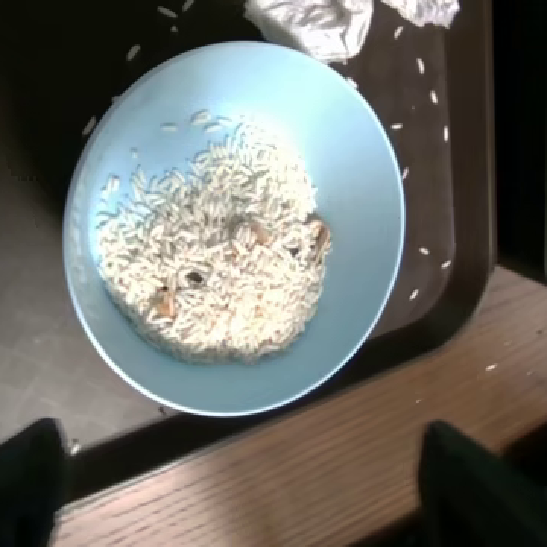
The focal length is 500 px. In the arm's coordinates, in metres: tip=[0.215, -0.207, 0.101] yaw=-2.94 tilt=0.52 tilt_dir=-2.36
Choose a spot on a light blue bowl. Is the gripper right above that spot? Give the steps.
Light blue bowl: pixel (240, 230)
Where the gripper would land: (129, 332)
Error right in the picture ~ 0.044 m
Error up in the picture ~ 0.034 m
Picture right, in the arm's axes = (cos(yaw), sin(yaw)) = (cos(-2.94), sin(-2.94)) = (-0.980, -0.200)
Picture up, in the arm's axes = (-sin(yaw), cos(yaw)) = (0.200, -0.980)
Move = error right * picture right + error up * picture up = 0.044 * (-0.980, -0.200) + 0.034 * (0.200, -0.980) = (-0.036, -0.042) m
New position = tip + move = (0.215, -0.207) + (-0.036, -0.042) = (0.179, -0.249) m
Length of the move = sqrt((-0.036)**2 + (-0.042)**2) = 0.055 m
Lined up (within 0.02 m)? 0.055 >= 0.02, so no
